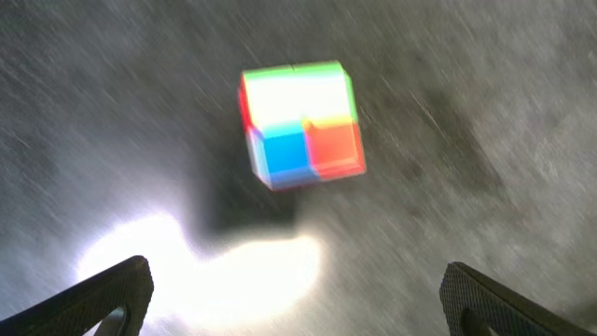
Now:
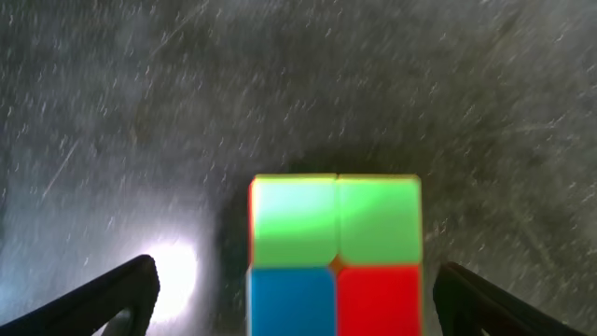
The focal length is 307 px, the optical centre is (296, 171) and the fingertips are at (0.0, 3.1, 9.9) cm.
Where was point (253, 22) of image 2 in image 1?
out of view
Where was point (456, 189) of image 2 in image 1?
[373, 84]
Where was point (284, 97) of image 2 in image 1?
[243, 31]
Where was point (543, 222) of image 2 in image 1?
[429, 98]
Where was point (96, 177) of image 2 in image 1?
[116, 115]
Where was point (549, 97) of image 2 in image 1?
[422, 12]
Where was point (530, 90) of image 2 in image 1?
[410, 7]
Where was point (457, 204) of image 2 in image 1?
[375, 94]
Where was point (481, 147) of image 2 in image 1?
[384, 52]
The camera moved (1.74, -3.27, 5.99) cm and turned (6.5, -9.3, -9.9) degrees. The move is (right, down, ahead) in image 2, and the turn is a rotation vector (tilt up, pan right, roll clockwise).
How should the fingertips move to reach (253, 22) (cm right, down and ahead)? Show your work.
Match in image 1: out of view, so can't triangulate
Depth by eye ≈ 14.3 cm
Right of the camera = (x - centre x) * depth / focal length = (253 - 296) * 14.3 / 307 = -2.0 cm
Down from the camera = (y - centre y) * depth / focal length = (22 - 171) * 14.3 / 307 = -6.9 cm
From the fingertips = (right, down, depth) - fingertips = (-2.0, -6.9, 14.3) - (0.0, 3.1, 9.9) = (-2.0, -10.0, 4.4) cm
Between the fingers? no
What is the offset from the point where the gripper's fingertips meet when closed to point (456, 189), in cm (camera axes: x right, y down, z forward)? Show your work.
Match in image 1: (373, 84)
Lens distortion: small
With the camera's turn undone = (373, 84) rotated by (-6.5, 9.3, 9.9) degrees = (438, 136)
Parallax in y = 136 - 189 = -53 px
Pixels from centre = 136 - 171 = -35 px
Depth = (focal length * move down - pixels from centre * move ahead) / parallax = (307 * (-3.27) - (-35) * 5.99) / (-53) = (-1003.89 - (-209.65)) / (-53) = -794.24 / (-53) = 15.0 cm
Right of the camera = (x - centre x) * depth / focal length = (456 - 296) * 15.0 / 307 = 7.8 cm
Down from the camera = (y - centre y) * depth / focal length = (189 - 171) * 15.0 / 307 = 0.9 cm
From the fingertips = (right, down, depth) - fingertips = (7.8, 0.9, 15.0) - (0.0, 3.1, 9.9) = (7.8, -2.2, 5.1) cm
Between the fingers? no
